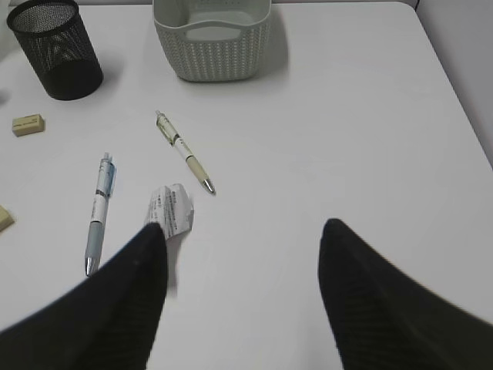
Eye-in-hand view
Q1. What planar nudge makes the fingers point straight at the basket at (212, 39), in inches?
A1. Left 1.2 inches / up 1.1 inches.

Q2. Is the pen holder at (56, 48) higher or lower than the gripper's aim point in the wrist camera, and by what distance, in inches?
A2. Up 0.8 inches.

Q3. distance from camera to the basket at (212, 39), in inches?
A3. 17.6 inches.

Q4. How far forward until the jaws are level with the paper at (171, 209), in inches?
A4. 8.5 inches.

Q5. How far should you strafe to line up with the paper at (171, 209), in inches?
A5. Left 2.6 inches.

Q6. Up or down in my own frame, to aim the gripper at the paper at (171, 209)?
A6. Down.

